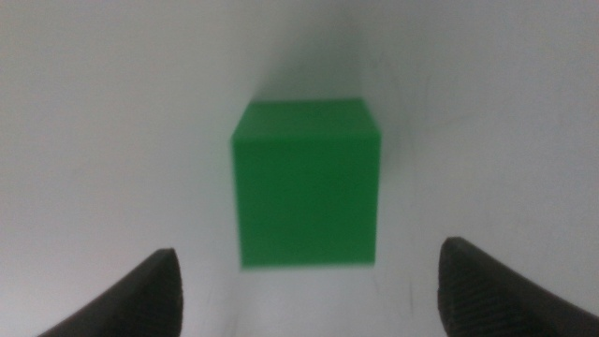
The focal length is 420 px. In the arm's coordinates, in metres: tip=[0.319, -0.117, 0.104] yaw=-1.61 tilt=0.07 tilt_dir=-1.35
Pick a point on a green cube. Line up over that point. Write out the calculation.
Green cube: at (307, 183)
Where the gripper would land: (306, 234)
Offset right in the image ≈ 0.000 m
Offset up in the image ≈ 0.019 m
Image right, in the arm's axes = (cos(yaw), sin(yaw)) = (cos(-1.61), sin(-1.61)) = (-0.039, -0.999)
Image up, in the arm's axes = (-sin(yaw), cos(yaw)) = (0.999, -0.039)
Move = offset right · image right + offset up · image up = 0.000 · (-0.039, -0.999) + 0.019 · (0.999, -0.039) = (0.019, -0.001) m
New position = tip + move = (0.319, -0.117) + (0.019, -0.001) = (0.338, -0.118) m
Distance to move = √(0.019² + (-0.001)²) = 0.019 m
Lined up already (within 0.02 m)? 0.019 < 0.02, so yes
